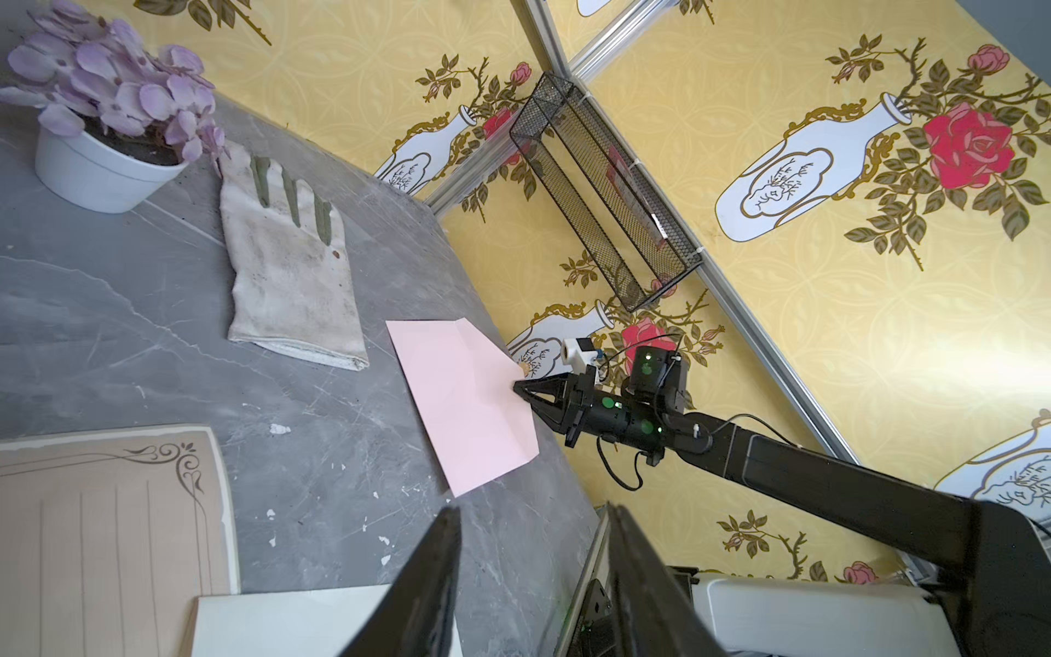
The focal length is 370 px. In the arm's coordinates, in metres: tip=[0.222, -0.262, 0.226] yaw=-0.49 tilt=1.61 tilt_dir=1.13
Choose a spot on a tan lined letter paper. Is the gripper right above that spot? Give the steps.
Tan lined letter paper: pixel (114, 511)
Going straight down, the gripper lands: below the image
Offset right in the image ≈ -0.072 m
Offset up in the image ≈ 0.069 m
Image right, in the arm's axes = (cos(yaw), sin(yaw)) = (cos(-0.49), sin(-0.49)) = (0.882, -0.471)
Image up, in the arm's axes = (-sin(yaw), cos(yaw)) = (0.471, 0.882)
Move = offset right × image right + offset up × image up = -0.072 × (0.882, -0.471) + 0.069 × (0.471, 0.882) = (-0.031, 0.095) m
Goal = tip + move = (0.222, -0.262) + (-0.031, 0.095) = (0.191, -0.167) m
Length of the move = √((-0.031)² + 0.095²) = 0.100 m
Lined up (within 0.02 m)? 0.100 ≥ 0.02, so no
